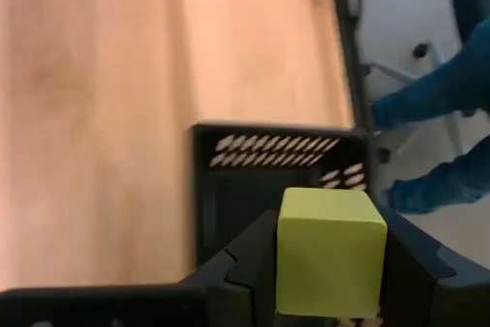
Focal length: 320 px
**Question:** Let me know whether the light green cube at (331, 245) exceeds 1 cm in width. Yes or no?
**Answer:** yes

**Question:** Tell me the distance between the camera and the black bin at (267, 170). Use centimeters. Tell me briefly.
**Answer:** I'd say 22.7 cm.

